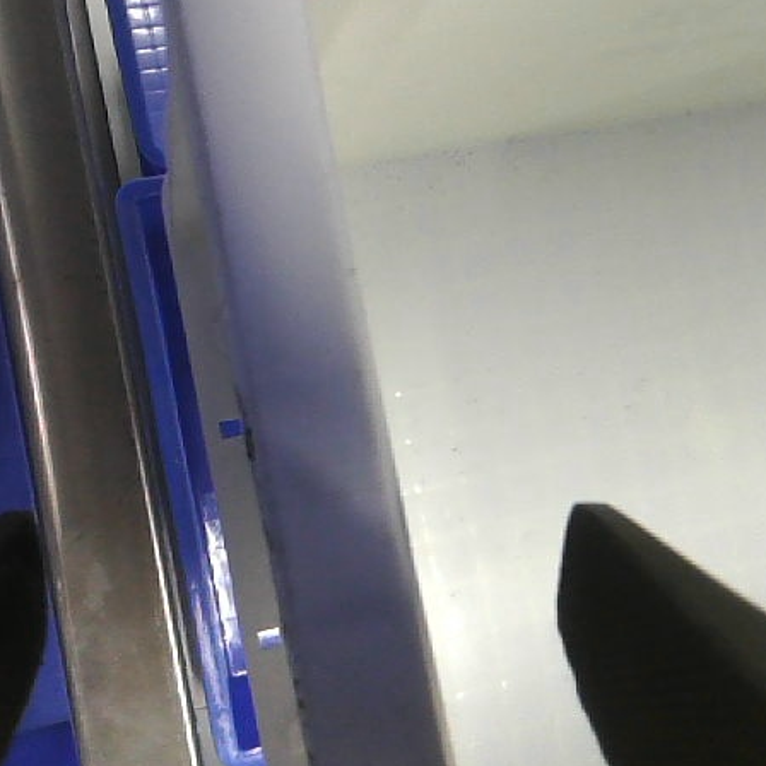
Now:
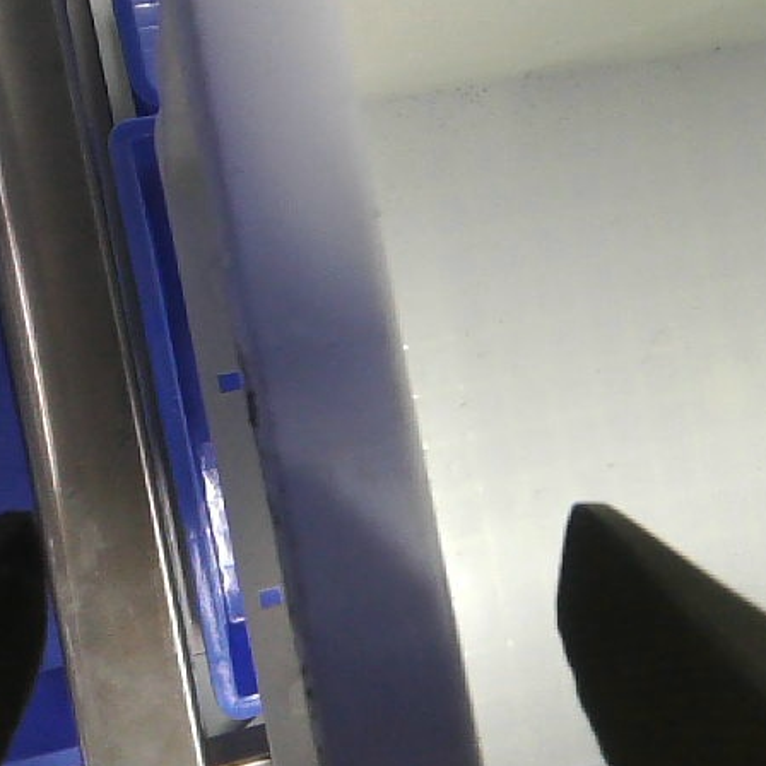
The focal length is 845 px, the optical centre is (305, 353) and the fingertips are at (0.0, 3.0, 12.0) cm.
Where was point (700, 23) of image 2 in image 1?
[668, 92]
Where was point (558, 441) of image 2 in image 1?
[547, 485]
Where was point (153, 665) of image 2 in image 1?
[155, 705]
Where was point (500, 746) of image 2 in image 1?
out of view
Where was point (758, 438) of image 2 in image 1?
[740, 481]
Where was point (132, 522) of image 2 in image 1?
[136, 563]
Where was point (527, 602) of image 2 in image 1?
[521, 643]
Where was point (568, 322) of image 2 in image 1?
[554, 370]
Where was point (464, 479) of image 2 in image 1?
[457, 521]
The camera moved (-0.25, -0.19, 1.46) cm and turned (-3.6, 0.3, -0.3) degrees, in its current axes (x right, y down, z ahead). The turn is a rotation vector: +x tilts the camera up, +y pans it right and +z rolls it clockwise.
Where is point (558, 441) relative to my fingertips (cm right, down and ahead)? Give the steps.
Same point in image 1: (547, 485)
Lens distortion: small
Without the rotation = (547, 485) rotated by (3.6, -0.3, 0.3) degrees = (540, 432)
Shift in x = 540 - 558 = -18 px
Pixels from centre = 540 - 305 = 235 px
Depth = (focal length * move right - pixels from centre * move ahead) / shift = (845 * (-0.25) - 235 * 1.46) / (-18) = (-211.25 - 343.1) / (-18) = -554.35 / (-18) = 30.8 cm
Right of the camera = (x - centre x) * depth / focal length = (558 - 305) * 30.8 / 845 = 9.2 cm
Down from the camera = (y - centre y) * depth / focal length = (441 - 353) * 30.8 / 845 = 3.2 cm
Offset = (right, down, depth) - fingertips = (9.2, 3.2, 30.8) - (0.0, 3.0, 12.0) = (9.2, 0.2, 18.8) cm
Between the fingers? no
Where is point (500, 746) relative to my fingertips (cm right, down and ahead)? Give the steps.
Same point in image 1: out of view, so can't triangulate
Depth by eye: about 29.1 cm
Right of the camera: about 6.6 cm
Down from the camera: about 13.4 cm
Offset = (right, down, depth) - fingertips = (6.6, 13.4, 29.1) - (0.0, 3.0, 12.0) = (6.6, 10.4, 17.1) cm
Between the fingers? no
